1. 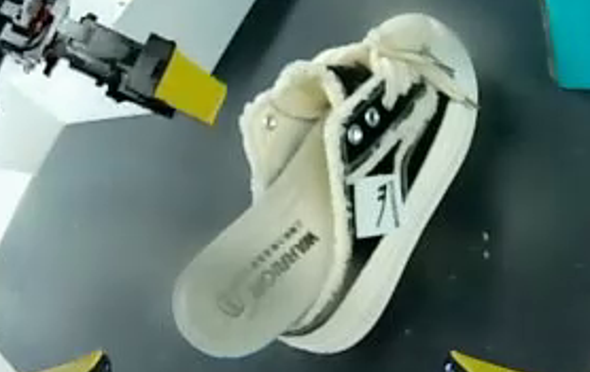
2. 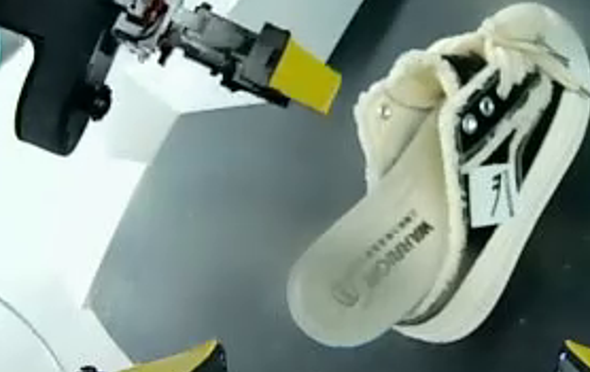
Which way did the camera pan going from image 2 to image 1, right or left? Right
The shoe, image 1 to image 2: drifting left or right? Right
